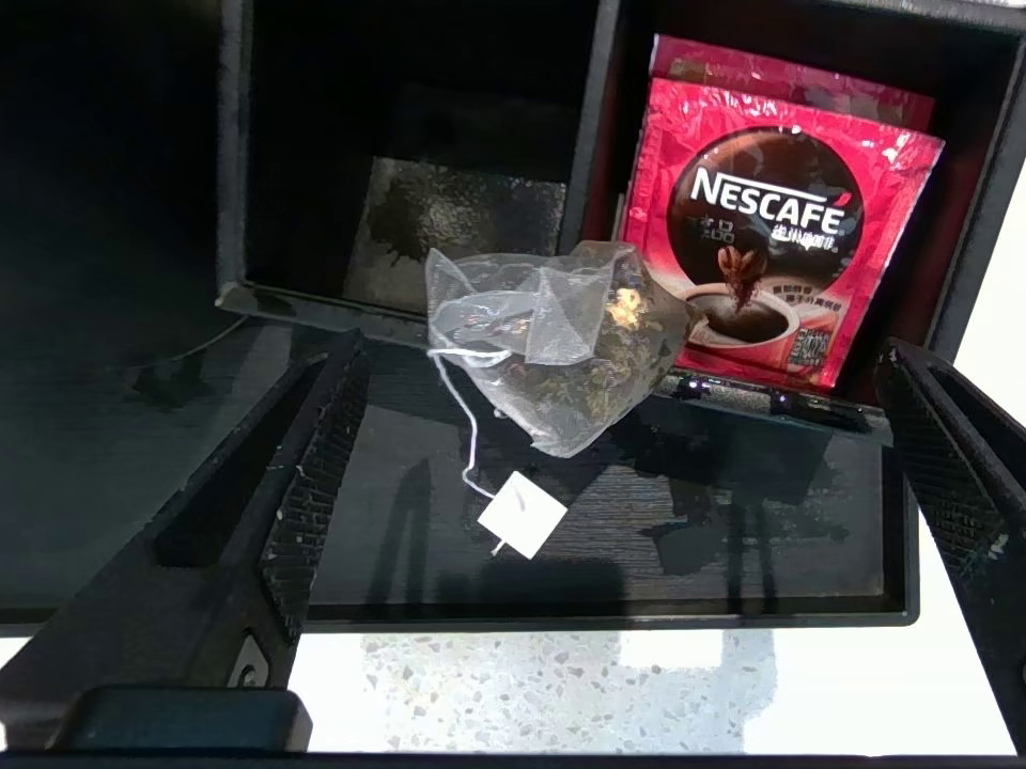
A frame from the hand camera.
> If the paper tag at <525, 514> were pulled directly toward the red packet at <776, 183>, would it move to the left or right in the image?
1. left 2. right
2. right
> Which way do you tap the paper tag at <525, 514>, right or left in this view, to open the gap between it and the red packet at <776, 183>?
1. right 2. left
2. left
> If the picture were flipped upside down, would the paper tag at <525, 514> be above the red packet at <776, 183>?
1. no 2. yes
2. yes
